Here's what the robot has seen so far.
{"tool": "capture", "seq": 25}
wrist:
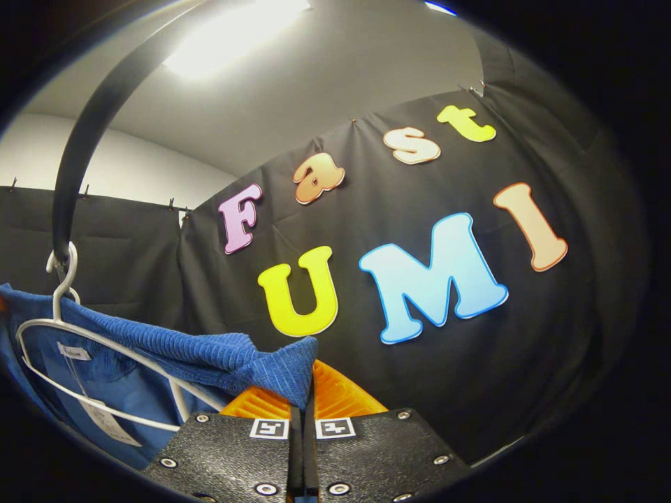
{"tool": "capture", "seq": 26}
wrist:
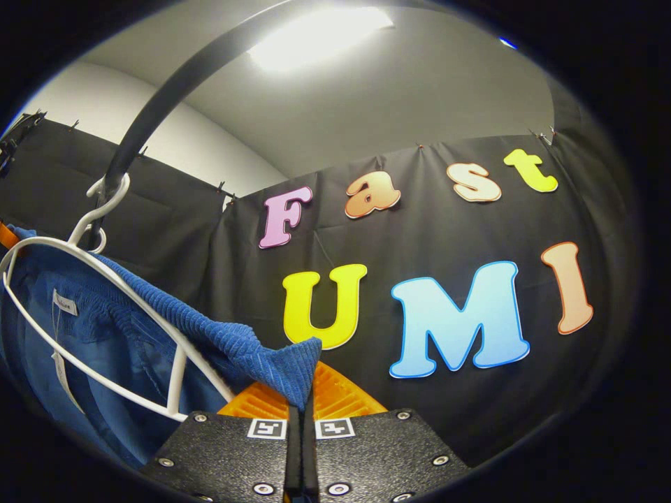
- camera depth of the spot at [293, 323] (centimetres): 68.2
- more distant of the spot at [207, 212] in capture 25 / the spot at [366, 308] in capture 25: spot at [207, 212] in capture 25
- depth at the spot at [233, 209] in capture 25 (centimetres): 98.6
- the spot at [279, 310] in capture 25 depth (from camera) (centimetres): 72.6
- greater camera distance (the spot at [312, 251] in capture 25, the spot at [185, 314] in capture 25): spot at [185, 314] in capture 25
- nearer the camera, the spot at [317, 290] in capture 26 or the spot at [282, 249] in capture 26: spot at [317, 290] in capture 26
